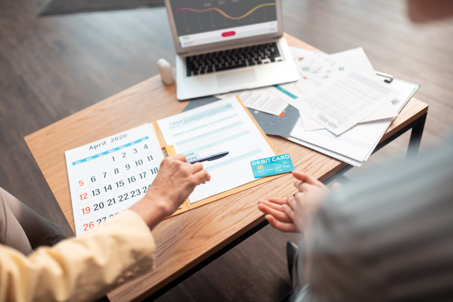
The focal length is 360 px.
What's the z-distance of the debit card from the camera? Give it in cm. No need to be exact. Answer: Estimated at 73 cm.
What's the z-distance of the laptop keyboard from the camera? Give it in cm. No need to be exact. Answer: Estimated at 97 cm.
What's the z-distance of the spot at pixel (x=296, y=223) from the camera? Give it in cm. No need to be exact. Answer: Estimated at 62 cm.
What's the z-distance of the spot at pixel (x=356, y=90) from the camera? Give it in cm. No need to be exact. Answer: Estimated at 85 cm.
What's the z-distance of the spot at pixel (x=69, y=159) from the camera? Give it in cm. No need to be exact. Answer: Estimated at 80 cm.
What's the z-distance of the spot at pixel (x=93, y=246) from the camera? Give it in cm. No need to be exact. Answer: Estimated at 54 cm.
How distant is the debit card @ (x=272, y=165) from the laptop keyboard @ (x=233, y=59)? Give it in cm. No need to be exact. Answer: Somewhere around 38 cm.
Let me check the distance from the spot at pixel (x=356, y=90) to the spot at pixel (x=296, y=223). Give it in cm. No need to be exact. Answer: I get 40 cm.
